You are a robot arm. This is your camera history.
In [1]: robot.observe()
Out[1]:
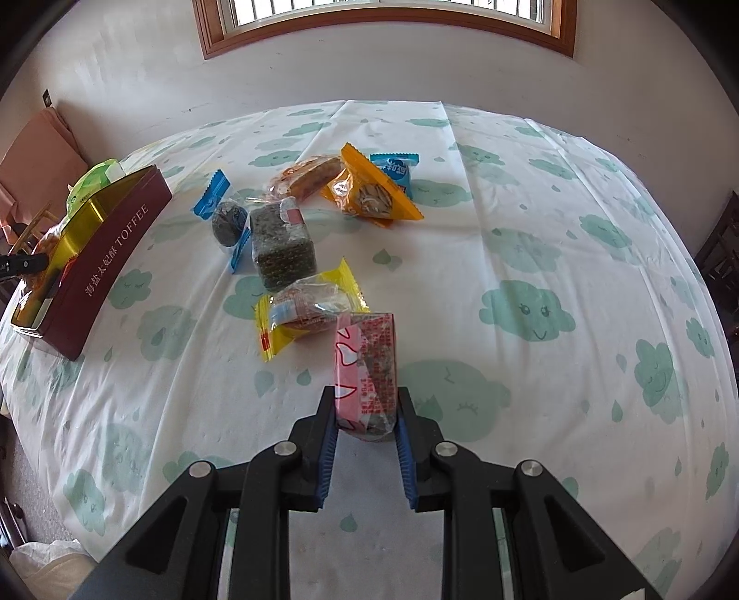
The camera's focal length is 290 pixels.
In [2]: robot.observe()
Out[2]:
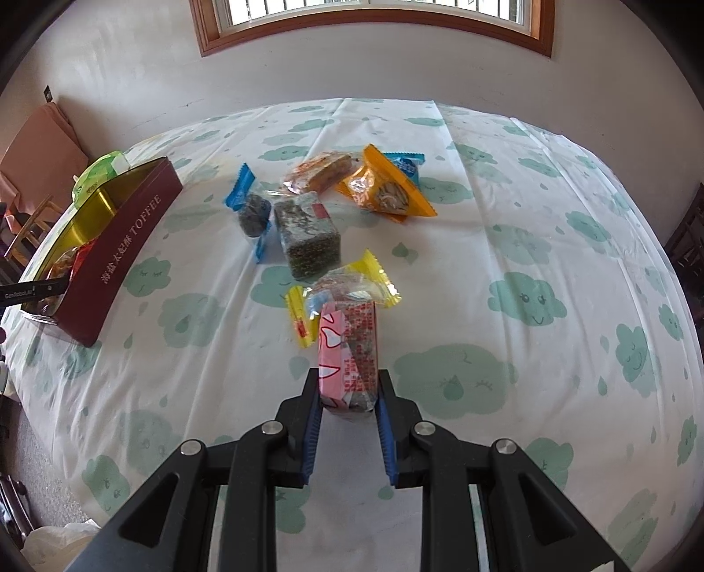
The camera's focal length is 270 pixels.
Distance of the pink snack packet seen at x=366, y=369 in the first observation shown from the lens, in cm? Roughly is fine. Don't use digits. eleven centimetres
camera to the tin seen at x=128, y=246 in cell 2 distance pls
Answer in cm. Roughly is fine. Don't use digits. twenty centimetres
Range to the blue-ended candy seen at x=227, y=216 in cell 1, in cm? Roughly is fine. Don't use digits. fifteen centimetres
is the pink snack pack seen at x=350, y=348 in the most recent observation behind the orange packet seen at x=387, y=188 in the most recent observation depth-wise no
